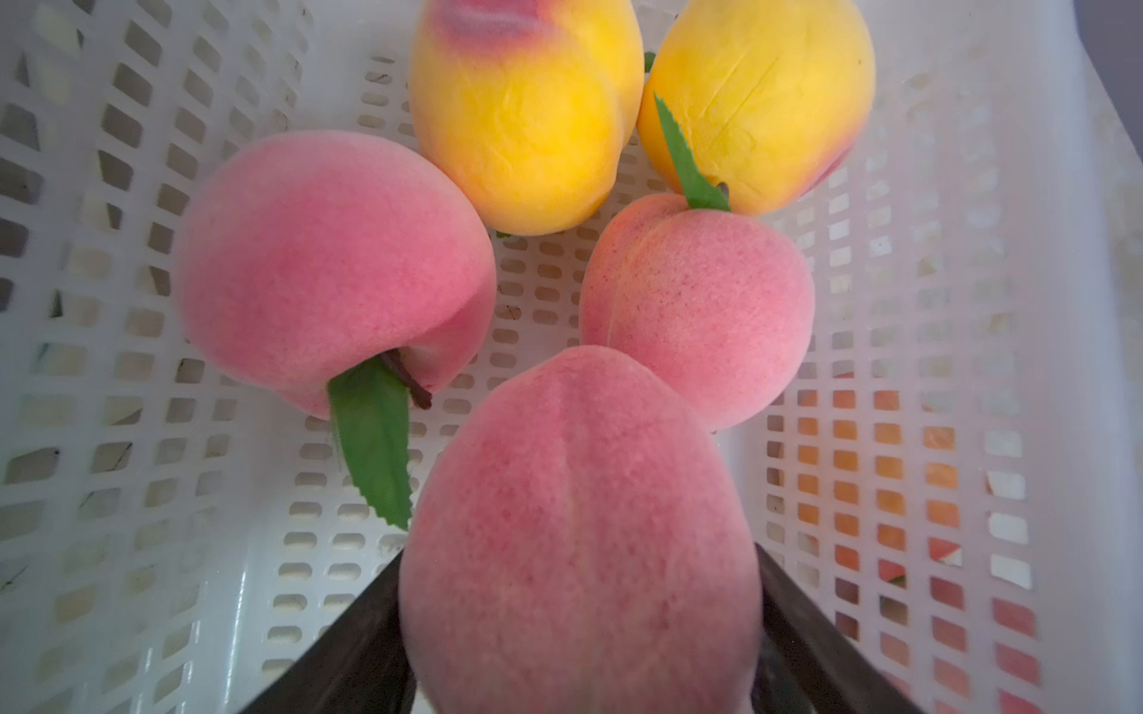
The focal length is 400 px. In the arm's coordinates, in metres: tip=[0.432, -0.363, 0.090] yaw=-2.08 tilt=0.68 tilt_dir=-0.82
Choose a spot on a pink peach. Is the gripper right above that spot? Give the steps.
Pink peach: pixel (578, 542)
Spot straight below the gripper: (575, 569)
Error right in the picture ~ -0.007 m
Error up in the picture ~ 0.015 m
Picture right, in the arm's axes = (cos(yaw), sin(yaw)) = (cos(-2.08), sin(-2.08)) = (-0.487, -0.873)
Picture up, in the arm's axes = (-sin(yaw), cos(yaw)) = (0.873, -0.487)
Move = error right * picture right + error up * picture up = -0.007 * (-0.487, -0.873) + 0.015 * (0.873, -0.487) = (0.017, -0.001) m
Goal = tip + move = (0.432, -0.363) + (0.017, -0.001) = (0.449, -0.364) m
Length of the move = sqrt(0.017**2 + (-0.001)**2) = 0.017 m
Lined up (within 0.02 m)? 0.017 < 0.02, so yes
